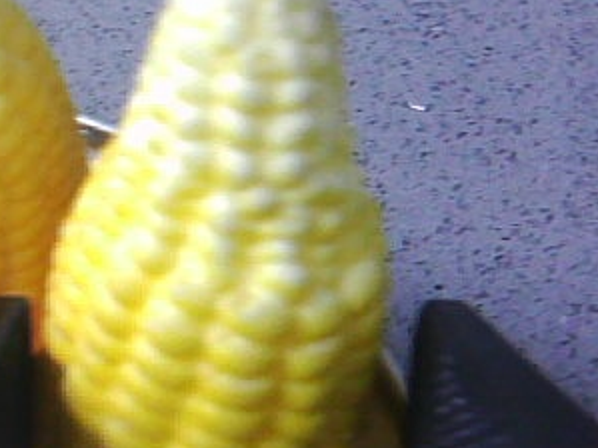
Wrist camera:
the point at 55,65 distance to camera - 12 cm
camera depth of the point at 309,63 - 9 cm
the point at 423,9 distance from lens - 35 cm
